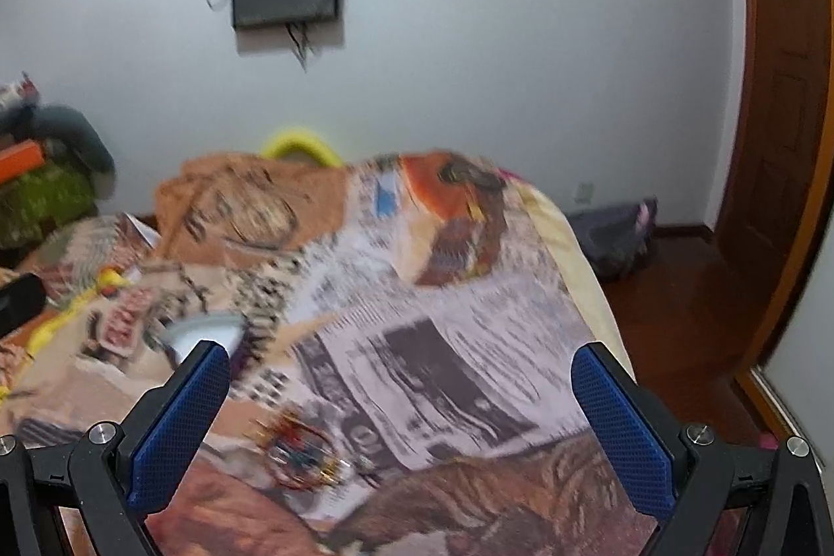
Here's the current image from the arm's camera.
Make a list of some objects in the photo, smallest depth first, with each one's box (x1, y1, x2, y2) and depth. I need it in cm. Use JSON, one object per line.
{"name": "yellow cloth", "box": [514, 181, 635, 379], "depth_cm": 56.2}
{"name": "dark gray bag", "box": [567, 198, 657, 282], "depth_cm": 144.3}
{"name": "yellow curved object", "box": [261, 129, 344, 167], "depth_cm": 149.5}

